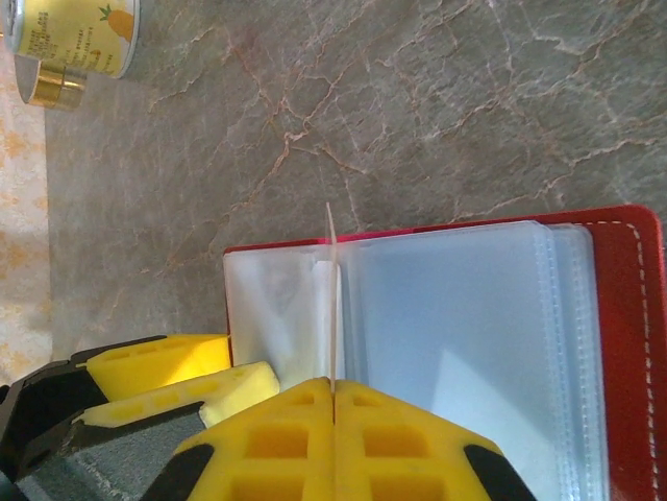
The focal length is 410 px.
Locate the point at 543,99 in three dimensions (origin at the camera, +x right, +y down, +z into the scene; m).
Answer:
(0.050, -0.036, 0.098)

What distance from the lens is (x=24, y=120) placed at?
1.707 feet

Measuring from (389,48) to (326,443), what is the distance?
11.6 cm

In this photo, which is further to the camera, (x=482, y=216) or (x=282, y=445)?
(x=482, y=216)

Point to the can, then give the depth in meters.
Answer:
(78,31), 0.250 meters

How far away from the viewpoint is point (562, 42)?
95 mm

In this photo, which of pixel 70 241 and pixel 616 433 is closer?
pixel 616 433

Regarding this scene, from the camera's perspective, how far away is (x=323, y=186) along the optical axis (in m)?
0.15

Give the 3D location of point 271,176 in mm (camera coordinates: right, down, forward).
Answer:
(-28, -30, 174)

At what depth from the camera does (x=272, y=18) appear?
17.0cm

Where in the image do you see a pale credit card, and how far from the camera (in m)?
[331, 282], 0.137 m

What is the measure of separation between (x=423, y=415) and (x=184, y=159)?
20.1 centimetres

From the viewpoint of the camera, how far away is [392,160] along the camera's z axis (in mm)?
130

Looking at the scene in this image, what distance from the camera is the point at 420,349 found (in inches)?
4.46

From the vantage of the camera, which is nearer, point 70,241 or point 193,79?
point 193,79

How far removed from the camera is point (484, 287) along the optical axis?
10.0 cm

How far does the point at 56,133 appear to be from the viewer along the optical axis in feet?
1.42

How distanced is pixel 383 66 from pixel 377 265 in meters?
0.07

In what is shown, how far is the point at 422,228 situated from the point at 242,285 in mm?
84
